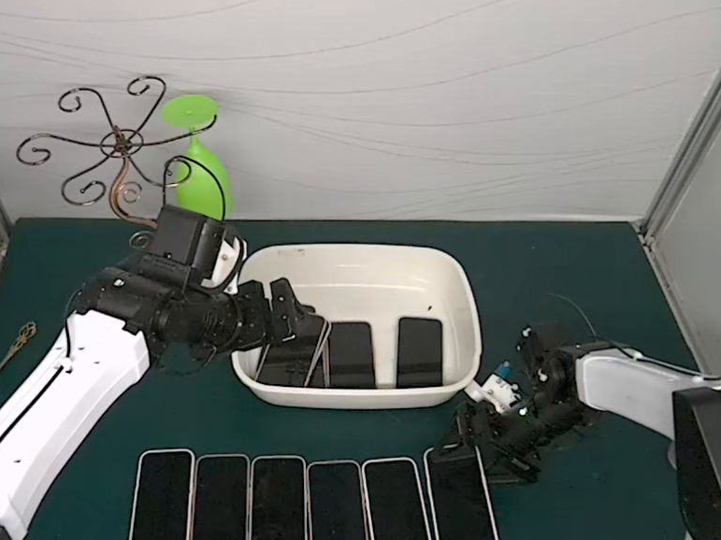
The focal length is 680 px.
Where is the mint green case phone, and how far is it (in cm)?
(277, 514), 89.0 cm
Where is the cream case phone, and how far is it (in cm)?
(394, 498), 90.4 cm
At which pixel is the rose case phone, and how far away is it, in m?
(222, 486), 0.920 m
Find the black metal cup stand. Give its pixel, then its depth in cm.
(80, 189), 82.7 cm
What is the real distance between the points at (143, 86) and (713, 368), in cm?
98.9
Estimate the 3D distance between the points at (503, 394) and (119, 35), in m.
0.74
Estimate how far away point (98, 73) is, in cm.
102.9
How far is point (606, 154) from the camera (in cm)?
116.6
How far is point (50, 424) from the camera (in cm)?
48.5
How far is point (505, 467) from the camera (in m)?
0.86
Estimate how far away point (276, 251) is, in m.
1.11
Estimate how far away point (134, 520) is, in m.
0.88
